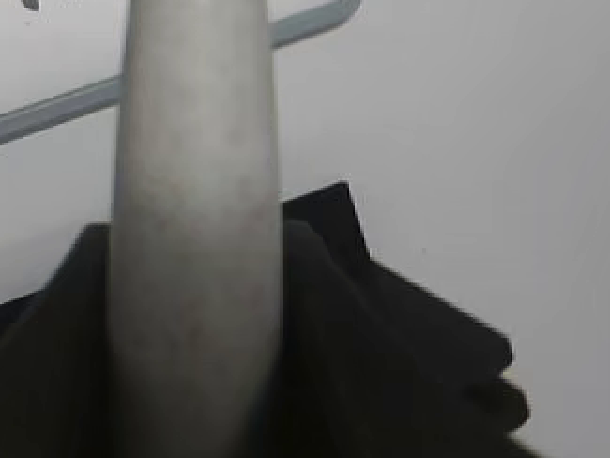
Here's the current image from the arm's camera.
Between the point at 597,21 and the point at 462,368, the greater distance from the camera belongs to the point at 597,21.
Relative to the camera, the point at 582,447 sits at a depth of 38.9cm.
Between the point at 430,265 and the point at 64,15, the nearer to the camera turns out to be the point at 64,15.
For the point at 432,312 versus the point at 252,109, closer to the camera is the point at 252,109.
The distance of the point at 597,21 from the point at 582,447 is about 16.6cm.
